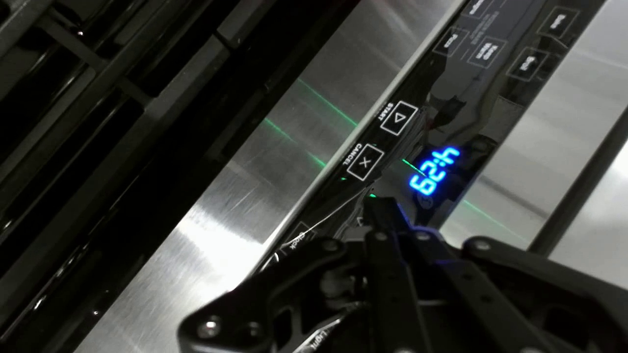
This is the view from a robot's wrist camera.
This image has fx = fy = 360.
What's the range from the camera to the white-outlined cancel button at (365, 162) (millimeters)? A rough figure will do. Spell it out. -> One hundred ninety-one millimetres
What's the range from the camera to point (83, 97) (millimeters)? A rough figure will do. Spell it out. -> Two hundred thirty-five millimetres
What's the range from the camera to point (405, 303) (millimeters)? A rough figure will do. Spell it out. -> Eighty-seven millimetres
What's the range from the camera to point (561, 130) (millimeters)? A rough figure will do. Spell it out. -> One hundred sixty-two millimetres
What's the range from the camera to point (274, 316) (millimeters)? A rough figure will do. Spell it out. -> Ninety-five millimetres
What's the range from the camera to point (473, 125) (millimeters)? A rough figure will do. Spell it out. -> One hundred seventy-eight millimetres
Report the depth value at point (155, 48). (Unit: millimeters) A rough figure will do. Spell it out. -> Two hundred fifty-three millimetres
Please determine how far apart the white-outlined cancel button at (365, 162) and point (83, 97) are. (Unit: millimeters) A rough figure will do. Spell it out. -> One hundred eighty-nine millimetres
